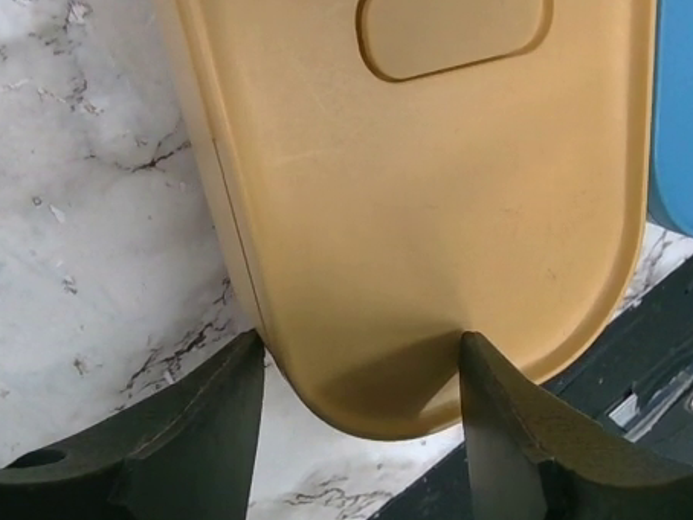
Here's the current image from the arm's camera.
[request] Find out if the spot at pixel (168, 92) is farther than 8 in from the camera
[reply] nope
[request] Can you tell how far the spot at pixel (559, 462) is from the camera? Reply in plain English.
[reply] Looking through the camera, the spot at pixel (559, 462) is about 2.7 in away.
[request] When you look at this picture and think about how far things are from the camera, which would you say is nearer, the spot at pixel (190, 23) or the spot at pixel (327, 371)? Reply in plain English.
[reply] Of the spot at pixel (190, 23) and the spot at pixel (327, 371), the one in front from the camera's view is the spot at pixel (190, 23).
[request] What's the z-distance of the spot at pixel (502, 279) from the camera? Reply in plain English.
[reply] The distance from the camera to the spot at pixel (502, 279) is 5.8 in.
